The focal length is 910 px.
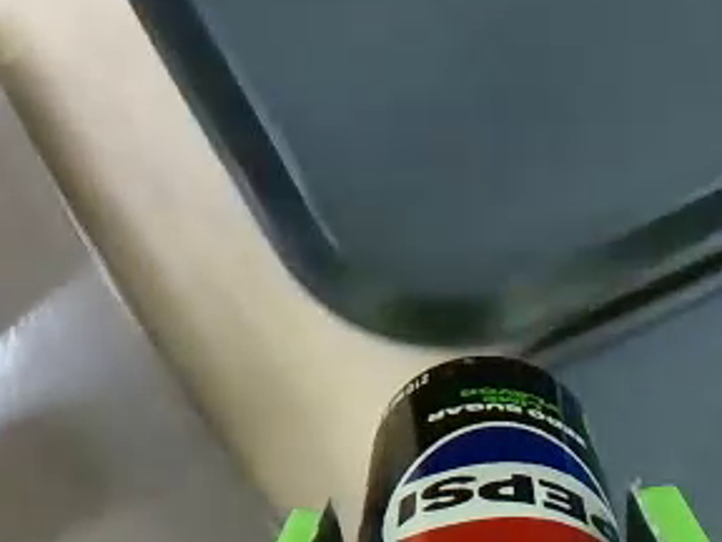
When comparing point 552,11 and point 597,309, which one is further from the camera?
point 597,309

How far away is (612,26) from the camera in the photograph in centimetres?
25.3

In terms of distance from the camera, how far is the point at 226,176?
292mm

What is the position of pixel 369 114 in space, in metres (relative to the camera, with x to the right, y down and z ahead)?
(0.002, -0.048, 0.275)

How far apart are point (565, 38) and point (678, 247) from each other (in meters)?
0.074

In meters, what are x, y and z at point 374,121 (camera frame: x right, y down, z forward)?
(0.004, -0.046, 0.276)

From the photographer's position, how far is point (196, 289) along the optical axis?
30.8cm

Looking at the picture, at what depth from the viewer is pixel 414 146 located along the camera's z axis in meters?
0.276

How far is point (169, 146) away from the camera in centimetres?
29.3

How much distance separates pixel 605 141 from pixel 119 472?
0.217 meters

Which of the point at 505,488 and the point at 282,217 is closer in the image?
the point at 505,488

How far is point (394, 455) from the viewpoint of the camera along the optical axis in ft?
0.547

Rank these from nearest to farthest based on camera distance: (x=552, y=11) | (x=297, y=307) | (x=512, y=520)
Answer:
1. (x=512, y=520)
2. (x=552, y=11)
3. (x=297, y=307)

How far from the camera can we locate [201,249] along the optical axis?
303mm

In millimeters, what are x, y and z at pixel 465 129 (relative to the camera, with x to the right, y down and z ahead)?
(31, -43, 272)

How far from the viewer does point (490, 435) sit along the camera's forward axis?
0.515 feet

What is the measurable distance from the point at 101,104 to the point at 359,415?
0.137 meters

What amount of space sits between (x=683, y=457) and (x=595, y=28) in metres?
0.150

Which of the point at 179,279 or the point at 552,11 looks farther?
the point at 179,279

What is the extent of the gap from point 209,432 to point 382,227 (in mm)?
102

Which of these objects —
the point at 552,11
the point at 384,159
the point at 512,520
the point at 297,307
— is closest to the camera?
the point at 512,520

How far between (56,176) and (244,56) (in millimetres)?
81

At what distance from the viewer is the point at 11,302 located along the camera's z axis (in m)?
0.320
